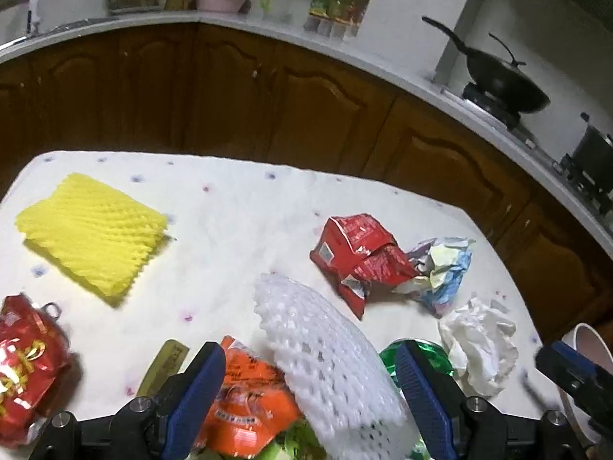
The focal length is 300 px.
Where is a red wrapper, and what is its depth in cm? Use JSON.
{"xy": [356, 249], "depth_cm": 23.5}
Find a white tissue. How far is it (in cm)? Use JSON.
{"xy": [477, 331], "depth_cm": 21.6}
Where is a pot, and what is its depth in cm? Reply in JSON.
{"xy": [502, 78], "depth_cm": 63.3}
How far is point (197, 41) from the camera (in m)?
0.926
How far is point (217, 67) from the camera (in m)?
0.950
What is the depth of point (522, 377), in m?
0.253
